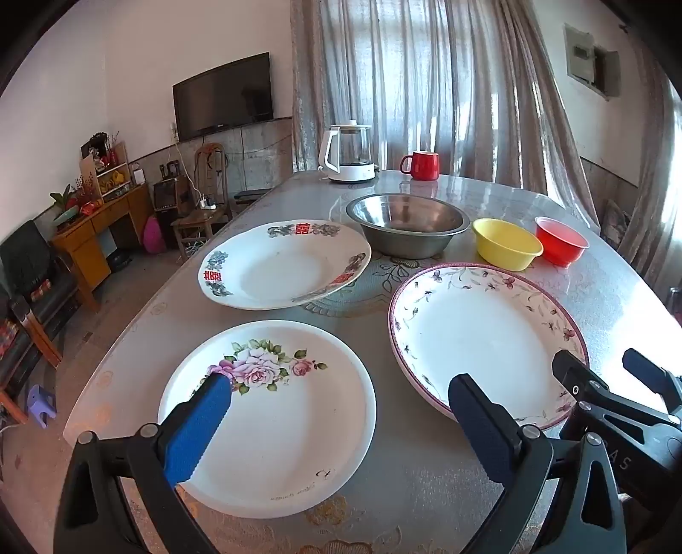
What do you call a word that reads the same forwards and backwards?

A palindrome

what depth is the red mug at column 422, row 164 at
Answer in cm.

68.0 cm or so.

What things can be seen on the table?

There are three patterned plates, a metal bowl, a yellow bowl, a red bowl, a red mug and a kettle.

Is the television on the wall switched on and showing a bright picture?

No, the television's screen is dark.

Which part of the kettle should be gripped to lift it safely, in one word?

Handle

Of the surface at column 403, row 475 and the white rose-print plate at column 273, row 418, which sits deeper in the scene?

The white rose-print plate at column 273, row 418 lies farther out.

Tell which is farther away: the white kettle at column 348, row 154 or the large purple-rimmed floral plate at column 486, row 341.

It's the white kettle.

